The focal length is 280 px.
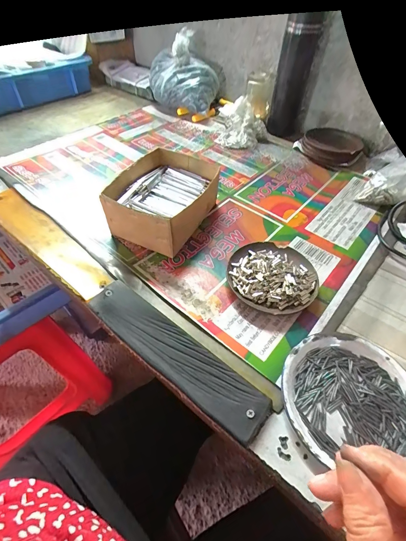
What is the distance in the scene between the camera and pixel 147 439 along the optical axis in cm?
63.3

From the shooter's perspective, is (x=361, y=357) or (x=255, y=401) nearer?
(x=255, y=401)

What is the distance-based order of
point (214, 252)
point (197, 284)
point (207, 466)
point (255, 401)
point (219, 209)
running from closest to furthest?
point (255, 401)
point (197, 284)
point (214, 252)
point (219, 209)
point (207, 466)

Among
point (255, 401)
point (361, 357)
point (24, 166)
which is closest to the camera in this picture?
point (255, 401)

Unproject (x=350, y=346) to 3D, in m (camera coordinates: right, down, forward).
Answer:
(0.165, 0.085, 0.318)

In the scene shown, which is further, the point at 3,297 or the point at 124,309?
the point at 3,297

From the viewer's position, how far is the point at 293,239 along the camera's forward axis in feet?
1.422

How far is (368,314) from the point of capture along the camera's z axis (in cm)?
35.5

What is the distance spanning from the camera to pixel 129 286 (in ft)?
1.193

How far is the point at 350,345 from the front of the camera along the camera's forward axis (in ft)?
1.043

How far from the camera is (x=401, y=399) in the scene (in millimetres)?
283

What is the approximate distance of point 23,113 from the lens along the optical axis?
2.233 ft

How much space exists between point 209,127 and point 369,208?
1.294 feet

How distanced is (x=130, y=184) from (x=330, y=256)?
31.6cm

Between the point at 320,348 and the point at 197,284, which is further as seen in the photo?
the point at 197,284

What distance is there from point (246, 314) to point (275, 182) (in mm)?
295

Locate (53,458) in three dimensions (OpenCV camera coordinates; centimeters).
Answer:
(-18.7, 23.6, 35.7)

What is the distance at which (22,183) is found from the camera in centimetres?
50.4

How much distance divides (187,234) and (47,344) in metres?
0.388

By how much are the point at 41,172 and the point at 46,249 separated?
0.758 feet

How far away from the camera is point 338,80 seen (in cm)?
56.4

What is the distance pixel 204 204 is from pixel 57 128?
0.482 m

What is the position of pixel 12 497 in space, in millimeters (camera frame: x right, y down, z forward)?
(-208, 247, 309)
